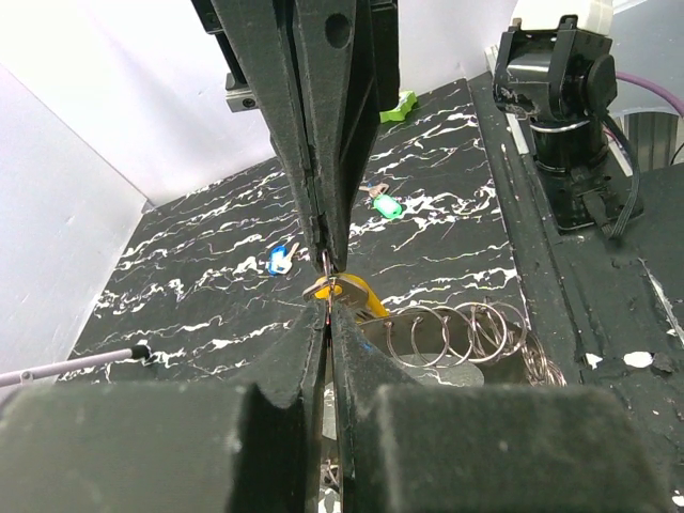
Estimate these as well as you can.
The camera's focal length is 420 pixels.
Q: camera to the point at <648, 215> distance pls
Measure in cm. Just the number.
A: 36.2
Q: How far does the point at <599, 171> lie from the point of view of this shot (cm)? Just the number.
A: 40.2
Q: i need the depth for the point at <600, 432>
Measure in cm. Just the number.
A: 3.1
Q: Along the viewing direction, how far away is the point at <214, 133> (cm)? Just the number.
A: 77.8
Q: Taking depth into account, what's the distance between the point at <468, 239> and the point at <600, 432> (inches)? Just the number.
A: 16.9
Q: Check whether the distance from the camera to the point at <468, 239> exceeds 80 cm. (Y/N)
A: N
